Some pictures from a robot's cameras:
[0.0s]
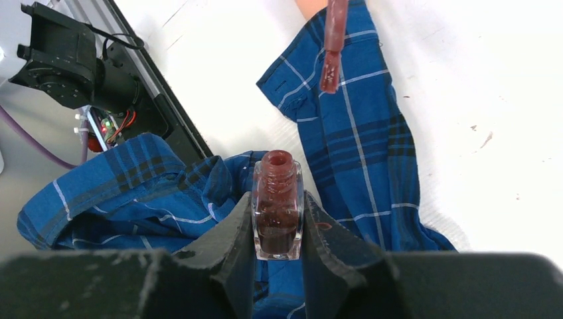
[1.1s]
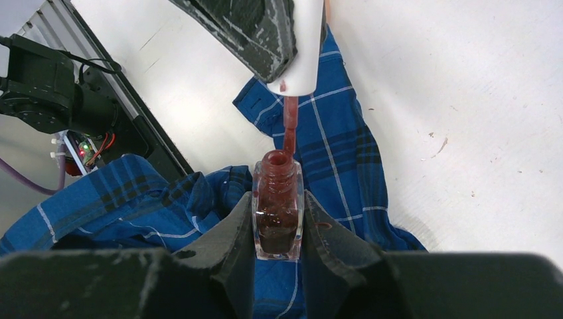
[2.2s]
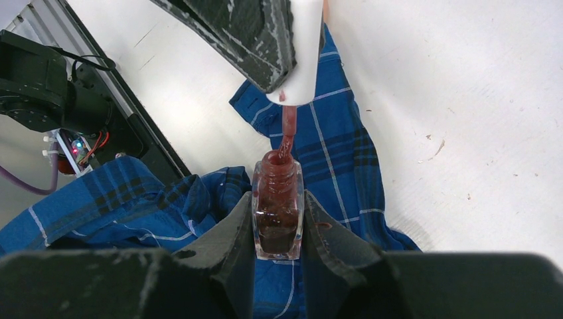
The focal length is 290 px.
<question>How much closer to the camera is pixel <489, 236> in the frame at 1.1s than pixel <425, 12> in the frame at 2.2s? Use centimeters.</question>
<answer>5.7 centimetres</answer>
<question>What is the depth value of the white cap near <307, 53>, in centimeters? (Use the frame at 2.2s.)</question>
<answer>8.1 centimetres</answer>
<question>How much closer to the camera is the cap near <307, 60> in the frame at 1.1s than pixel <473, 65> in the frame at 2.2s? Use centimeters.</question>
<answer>22.0 centimetres</answer>
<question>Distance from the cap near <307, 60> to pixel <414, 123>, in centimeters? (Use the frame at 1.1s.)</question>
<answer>26.5 centimetres</answer>
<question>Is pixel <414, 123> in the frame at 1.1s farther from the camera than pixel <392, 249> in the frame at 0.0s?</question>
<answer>Yep</answer>
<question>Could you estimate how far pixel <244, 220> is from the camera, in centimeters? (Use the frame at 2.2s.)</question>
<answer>10.0 centimetres</answer>
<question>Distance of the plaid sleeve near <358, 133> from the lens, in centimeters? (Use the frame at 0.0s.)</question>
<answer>26.1 centimetres</answer>
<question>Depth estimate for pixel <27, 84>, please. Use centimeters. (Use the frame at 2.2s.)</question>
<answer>29.7 centimetres</answer>
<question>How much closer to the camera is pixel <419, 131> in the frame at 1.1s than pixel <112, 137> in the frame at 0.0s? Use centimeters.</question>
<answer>10.5 centimetres</answer>
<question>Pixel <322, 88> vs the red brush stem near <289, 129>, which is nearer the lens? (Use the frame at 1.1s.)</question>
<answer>The red brush stem near <289, 129></answer>
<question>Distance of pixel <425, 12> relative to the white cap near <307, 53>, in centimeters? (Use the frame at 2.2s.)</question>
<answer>32.7 centimetres</answer>
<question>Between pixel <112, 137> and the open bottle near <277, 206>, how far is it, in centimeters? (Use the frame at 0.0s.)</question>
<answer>39.4 centimetres</answer>
